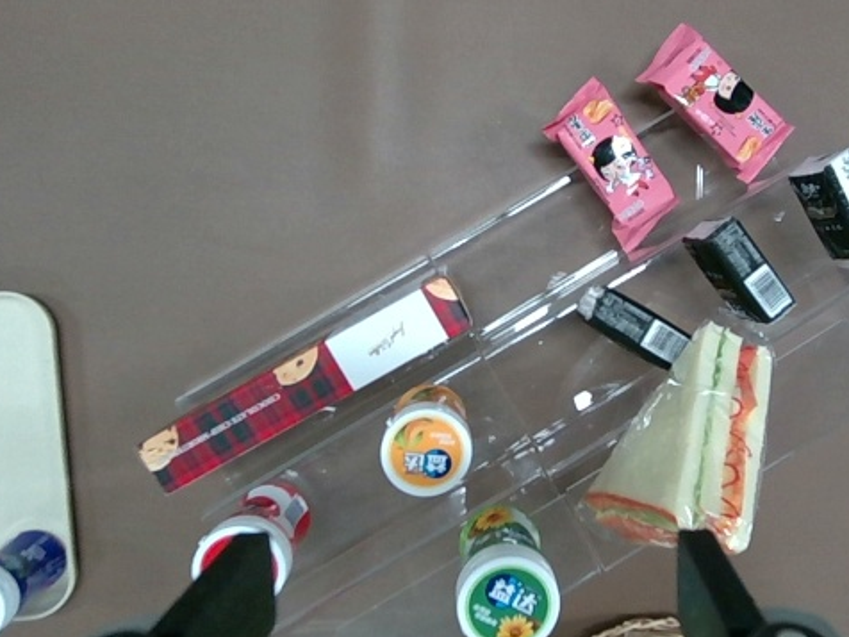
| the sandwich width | 8 centimeters |
